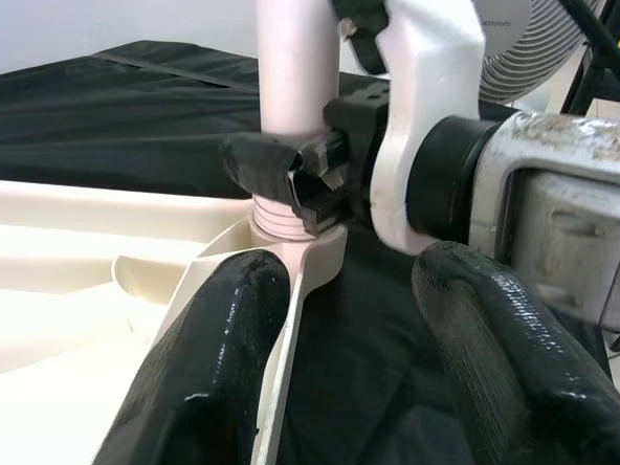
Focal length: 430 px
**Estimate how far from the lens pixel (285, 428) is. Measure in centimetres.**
19.1 centimeters

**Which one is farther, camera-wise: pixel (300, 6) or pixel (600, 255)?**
pixel (300, 6)

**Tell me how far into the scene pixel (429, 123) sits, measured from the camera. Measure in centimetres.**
13.3 centimeters

